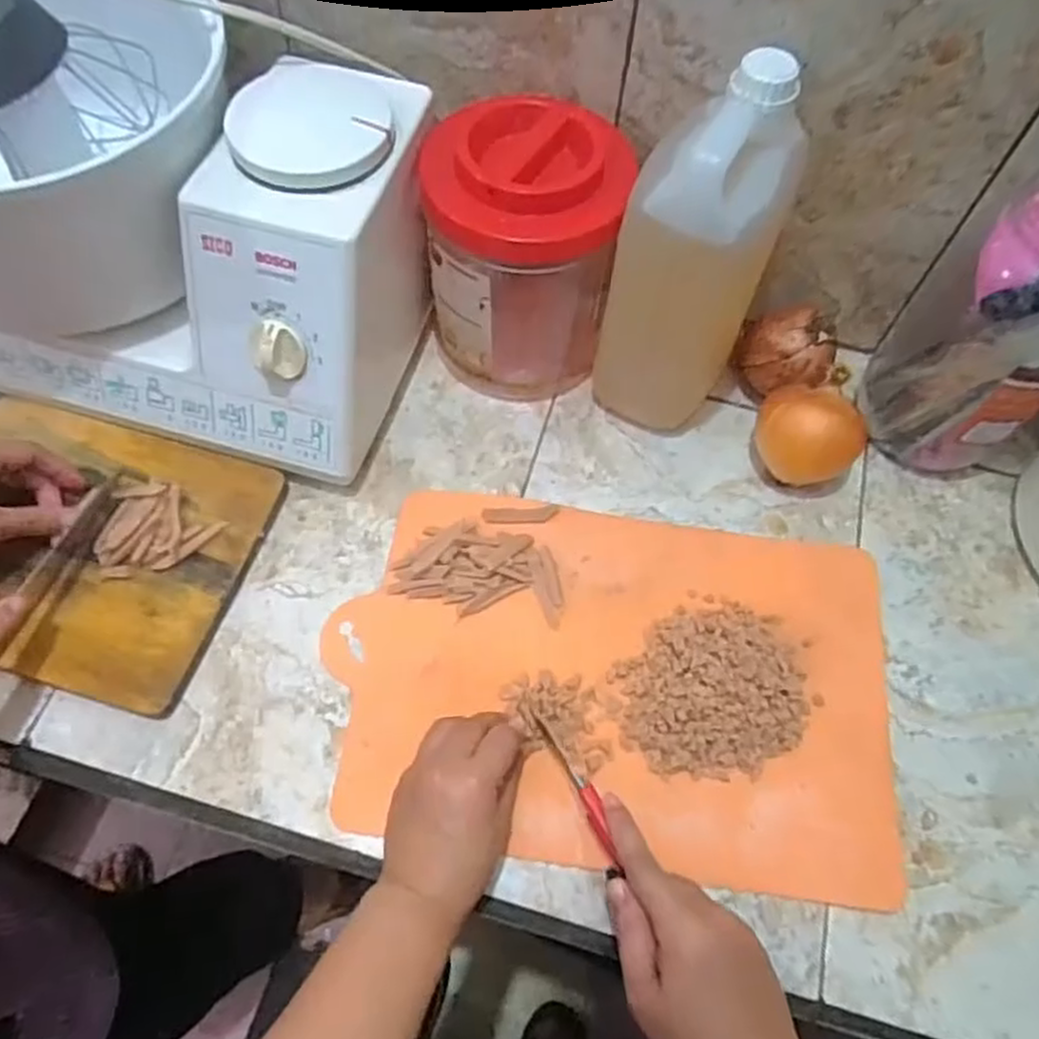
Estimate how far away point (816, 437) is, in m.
0.536
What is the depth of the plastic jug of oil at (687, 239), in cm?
52.7
